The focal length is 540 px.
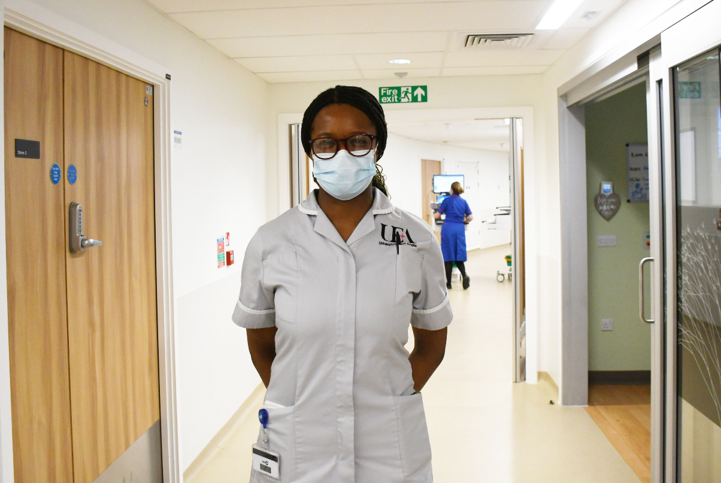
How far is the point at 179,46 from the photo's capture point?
279 centimetres

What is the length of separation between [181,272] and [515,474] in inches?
81.6

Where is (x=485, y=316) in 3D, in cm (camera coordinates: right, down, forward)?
(151, 90, 646)

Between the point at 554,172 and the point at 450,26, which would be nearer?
the point at 450,26

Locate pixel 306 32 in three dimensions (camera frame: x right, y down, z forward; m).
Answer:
(-0.29, -1.15, 2.96)

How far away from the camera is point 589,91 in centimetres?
321

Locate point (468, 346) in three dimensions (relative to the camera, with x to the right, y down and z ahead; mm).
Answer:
(1064, 1032, 5297)

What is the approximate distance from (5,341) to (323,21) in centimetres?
204

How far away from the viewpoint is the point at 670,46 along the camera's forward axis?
6.98 feet

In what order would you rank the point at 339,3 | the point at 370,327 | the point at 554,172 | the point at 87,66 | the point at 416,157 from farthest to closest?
the point at 416,157, the point at 554,172, the point at 339,3, the point at 87,66, the point at 370,327

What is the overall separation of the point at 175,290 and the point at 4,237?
117 centimetres

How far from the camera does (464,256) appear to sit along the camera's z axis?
798 cm

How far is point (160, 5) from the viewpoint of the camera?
2.48 metres

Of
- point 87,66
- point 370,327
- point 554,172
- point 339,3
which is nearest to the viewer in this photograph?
point 370,327

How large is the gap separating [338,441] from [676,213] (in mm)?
1747

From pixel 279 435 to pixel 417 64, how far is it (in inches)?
121

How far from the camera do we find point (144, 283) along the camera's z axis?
252 centimetres

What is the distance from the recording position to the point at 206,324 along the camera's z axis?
3160 mm

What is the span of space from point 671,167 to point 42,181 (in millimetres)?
2375

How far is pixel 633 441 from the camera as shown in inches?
126

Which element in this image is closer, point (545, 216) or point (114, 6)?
point (114, 6)

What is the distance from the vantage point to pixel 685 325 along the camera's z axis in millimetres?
2150

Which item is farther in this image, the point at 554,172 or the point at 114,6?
the point at 554,172
